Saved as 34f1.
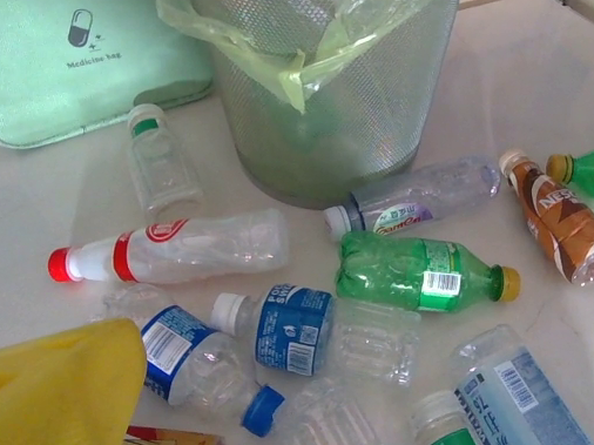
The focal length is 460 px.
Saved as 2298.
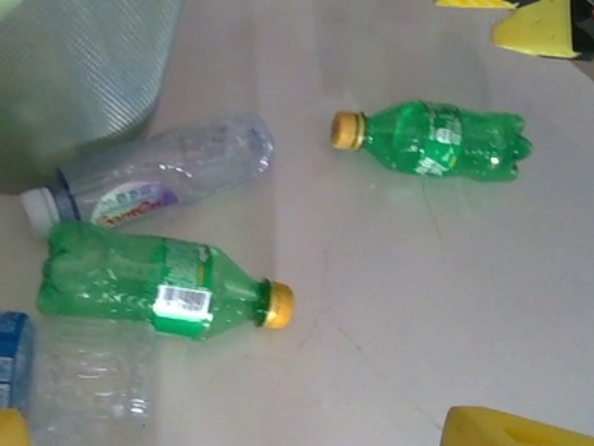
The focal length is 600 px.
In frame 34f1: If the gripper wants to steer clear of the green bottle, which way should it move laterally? left
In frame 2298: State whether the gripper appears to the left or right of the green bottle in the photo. right
